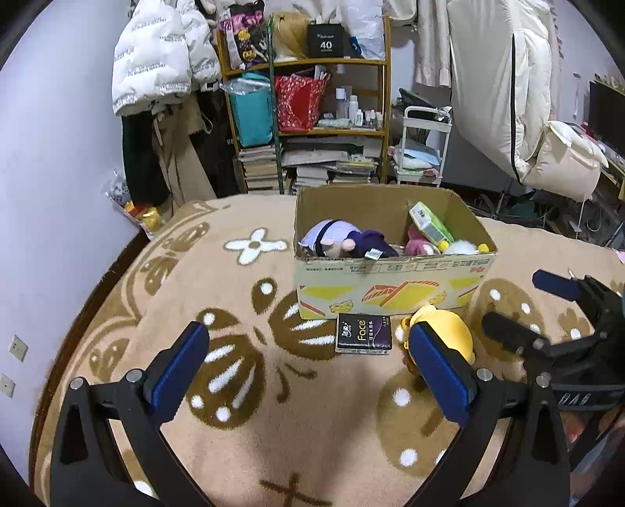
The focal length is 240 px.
Q1. Depth reading at the purple plush doll seen at (347,244)?
Options: 21.9 cm | 46.9 cm | 100.7 cm
A1. 21.9 cm

Q2. Say the depth of the open cardboard box seen at (390,290).
Options: 16.2 cm | 25.7 cm | 6.5 cm | 10.2 cm
A2. 25.7 cm

Q3. How far does the camera sit from the white cart seen at (424,148)?
Options: 181.2 cm | 22.5 cm | 90.4 cm | 45.1 cm
A3. 90.4 cm

Q4. Of the cluttered shelf seen at (308,117) and the dark tissue pack seen at (364,333), which is a longer way from the camera?
Options: the cluttered shelf | the dark tissue pack
A4. the cluttered shelf

Q5. Distance of the yellow plush toy seen at (449,332) relative to the green tissue pack seen at (429,226)?
Options: 35.9 cm | 14.6 cm | 22.9 cm | 9.3 cm
A5. 14.6 cm

Q6. quick q: the yellow plush toy seen at (449,332) under 50 cm from the cam?
Options: Yes | No
A6. Yes

